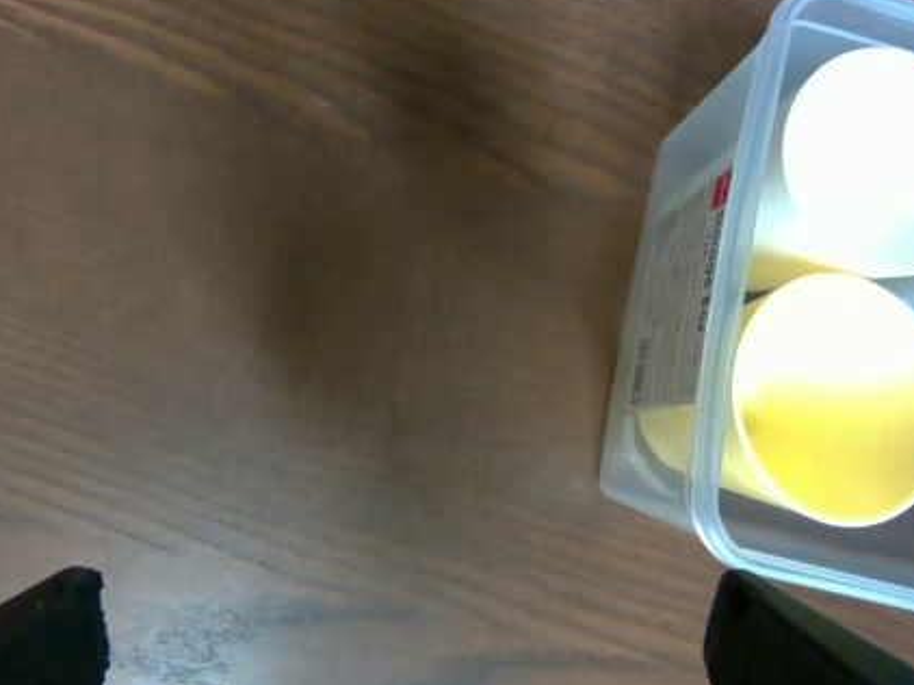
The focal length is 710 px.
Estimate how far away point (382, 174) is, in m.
0.29
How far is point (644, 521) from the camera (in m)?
0.29
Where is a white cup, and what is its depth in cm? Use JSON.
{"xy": [880, 176], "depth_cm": 22.8}
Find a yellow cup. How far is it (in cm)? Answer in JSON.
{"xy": [837, 441], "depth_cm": 24.3}
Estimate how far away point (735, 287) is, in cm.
20.8
